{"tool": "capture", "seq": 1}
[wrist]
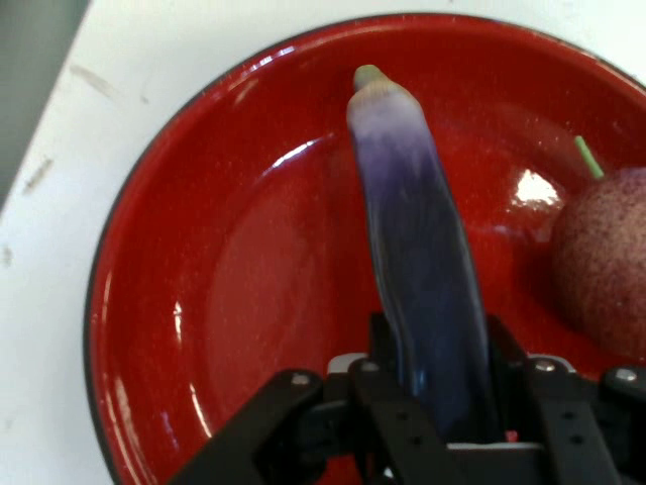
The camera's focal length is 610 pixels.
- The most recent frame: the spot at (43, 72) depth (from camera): 12.6 inches
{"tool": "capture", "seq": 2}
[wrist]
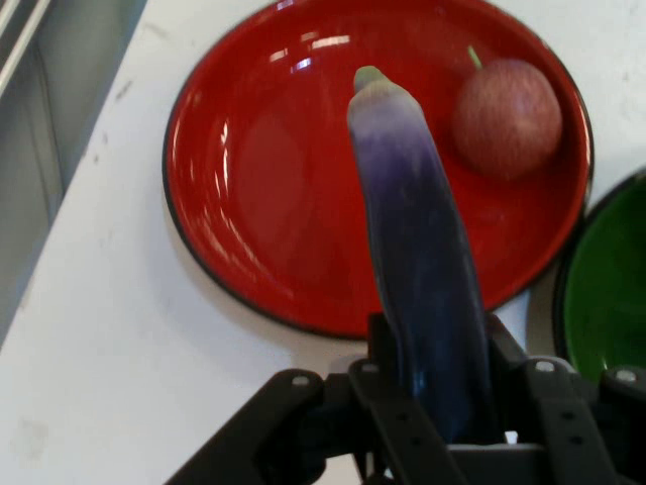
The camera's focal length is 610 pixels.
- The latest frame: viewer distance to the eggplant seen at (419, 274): 6.1 inches
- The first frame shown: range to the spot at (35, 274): 10.4 inches
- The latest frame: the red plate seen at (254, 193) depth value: 15.0 inches
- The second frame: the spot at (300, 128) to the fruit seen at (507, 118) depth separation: 2.8 inches
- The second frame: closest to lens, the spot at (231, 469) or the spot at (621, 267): The spot at (231, 469)
